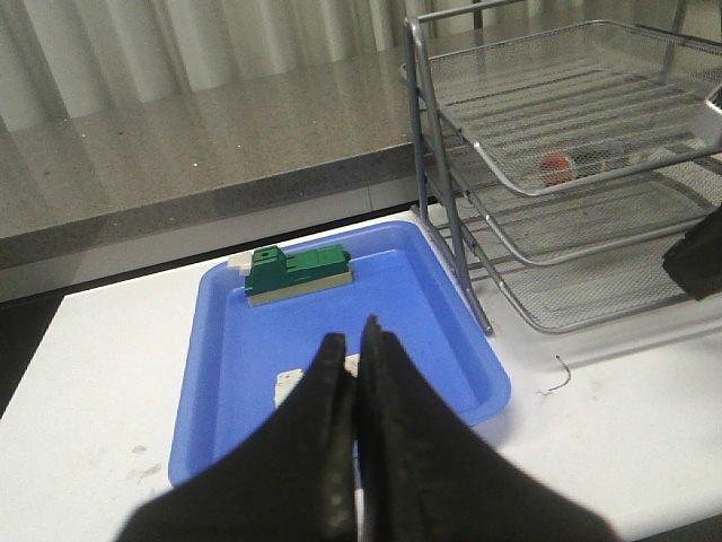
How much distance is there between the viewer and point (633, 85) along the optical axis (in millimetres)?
568

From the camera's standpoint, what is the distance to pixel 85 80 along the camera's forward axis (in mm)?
1154

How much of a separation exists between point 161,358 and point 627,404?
42.4 centimetres

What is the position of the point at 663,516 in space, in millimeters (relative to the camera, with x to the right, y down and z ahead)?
(182, 162, 338)

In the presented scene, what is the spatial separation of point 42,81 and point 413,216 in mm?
894

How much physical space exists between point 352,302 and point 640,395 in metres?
0.278

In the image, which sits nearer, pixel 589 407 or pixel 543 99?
pixel 589 407

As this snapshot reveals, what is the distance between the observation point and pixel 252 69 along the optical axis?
1.200 m

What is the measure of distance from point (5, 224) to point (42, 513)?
421 mm

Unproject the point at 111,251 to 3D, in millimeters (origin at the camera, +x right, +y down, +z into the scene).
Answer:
(-315, 4, 705)

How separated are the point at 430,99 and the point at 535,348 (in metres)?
0.235

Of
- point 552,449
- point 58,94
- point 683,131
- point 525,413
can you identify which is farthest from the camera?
point 58,94

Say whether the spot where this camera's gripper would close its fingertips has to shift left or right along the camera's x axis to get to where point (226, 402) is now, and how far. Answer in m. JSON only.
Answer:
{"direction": "left", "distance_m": 0.117}

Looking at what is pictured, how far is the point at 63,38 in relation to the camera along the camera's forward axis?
1.109m

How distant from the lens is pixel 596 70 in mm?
629

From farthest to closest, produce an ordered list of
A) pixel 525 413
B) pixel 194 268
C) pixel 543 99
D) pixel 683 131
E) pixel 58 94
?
1. pixel 58 94
2. pixel 194 268
3. pixel 543 99
4. pixel 683 131
5. pixel 525 413

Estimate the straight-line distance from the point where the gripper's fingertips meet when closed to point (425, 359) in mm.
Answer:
379

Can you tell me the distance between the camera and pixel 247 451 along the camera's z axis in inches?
2.68

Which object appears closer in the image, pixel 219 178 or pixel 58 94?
pixel 219 178

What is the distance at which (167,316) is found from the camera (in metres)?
0.627

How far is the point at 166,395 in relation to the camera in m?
0.513

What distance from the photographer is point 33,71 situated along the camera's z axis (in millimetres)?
1141

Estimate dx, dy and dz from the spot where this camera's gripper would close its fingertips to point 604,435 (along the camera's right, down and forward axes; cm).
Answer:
(17.1, 9.8, 27.8)

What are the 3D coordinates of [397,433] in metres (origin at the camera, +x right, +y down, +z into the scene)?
(0.005, 0.025, 0.074)

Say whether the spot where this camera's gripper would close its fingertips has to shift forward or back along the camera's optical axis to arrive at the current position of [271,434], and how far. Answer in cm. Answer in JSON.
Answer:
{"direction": "back", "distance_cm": 4.3}

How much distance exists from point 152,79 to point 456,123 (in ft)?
3.029
